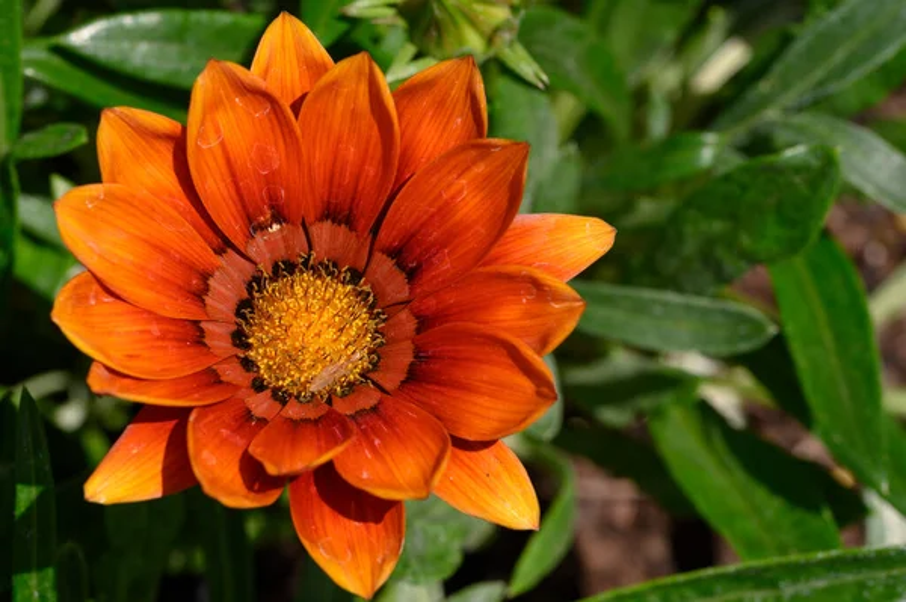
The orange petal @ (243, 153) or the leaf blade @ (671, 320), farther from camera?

leaf blade

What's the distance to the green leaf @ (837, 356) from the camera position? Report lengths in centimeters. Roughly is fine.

25

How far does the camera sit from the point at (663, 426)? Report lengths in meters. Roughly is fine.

0.27

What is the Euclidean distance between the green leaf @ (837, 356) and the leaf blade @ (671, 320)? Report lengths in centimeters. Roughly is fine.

3

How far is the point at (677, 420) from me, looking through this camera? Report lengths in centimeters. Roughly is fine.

27

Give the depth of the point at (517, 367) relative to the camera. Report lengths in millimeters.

184

